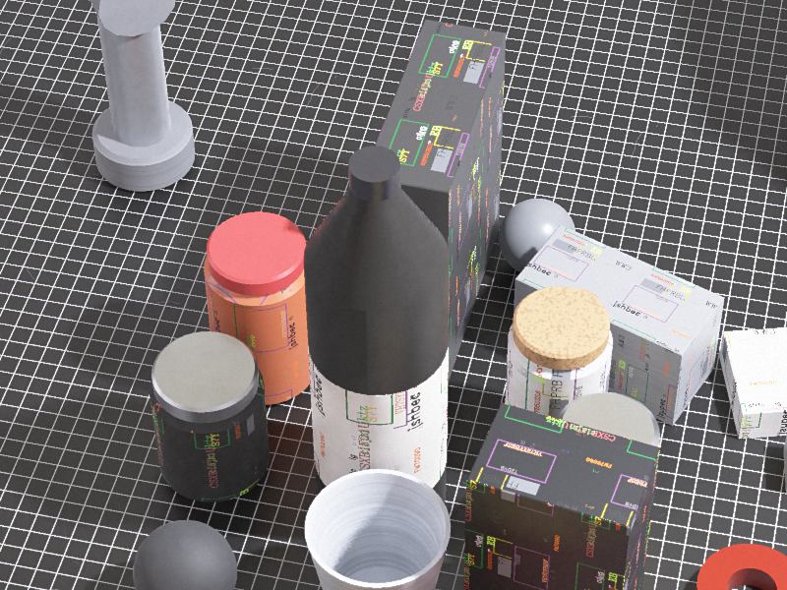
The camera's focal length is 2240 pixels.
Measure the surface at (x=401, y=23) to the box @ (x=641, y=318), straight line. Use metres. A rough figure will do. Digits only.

0.4

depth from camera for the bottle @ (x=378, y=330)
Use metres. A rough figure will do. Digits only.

1.3

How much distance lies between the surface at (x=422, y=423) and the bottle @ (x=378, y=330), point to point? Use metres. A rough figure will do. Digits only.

0.1

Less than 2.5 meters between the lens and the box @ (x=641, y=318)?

Yep

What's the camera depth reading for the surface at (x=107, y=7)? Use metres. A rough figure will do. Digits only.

1.6

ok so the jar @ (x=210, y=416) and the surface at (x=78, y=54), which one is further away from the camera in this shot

surface at (x=78, y=54)

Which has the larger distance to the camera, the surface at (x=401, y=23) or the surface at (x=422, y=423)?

surface at (x=401, y=23)

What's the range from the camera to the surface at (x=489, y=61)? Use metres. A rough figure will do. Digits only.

1.5

